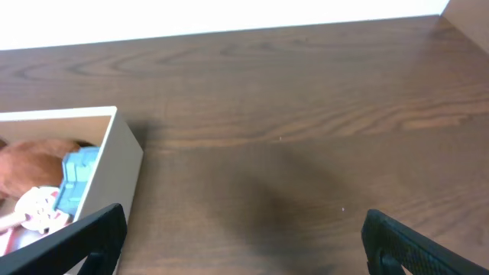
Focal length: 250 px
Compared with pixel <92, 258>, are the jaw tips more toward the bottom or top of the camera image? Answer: The jaw tips are nearer the top of the camera image than pixel <92, 258>.
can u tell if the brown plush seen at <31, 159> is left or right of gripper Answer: It's left for the brown plush seen at <31, 159>.
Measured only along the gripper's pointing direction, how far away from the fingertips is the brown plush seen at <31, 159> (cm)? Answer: 17.1 cm from the fingertips.
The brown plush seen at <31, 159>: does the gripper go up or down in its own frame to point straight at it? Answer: Move down.
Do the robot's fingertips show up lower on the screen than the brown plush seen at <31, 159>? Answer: Yes.
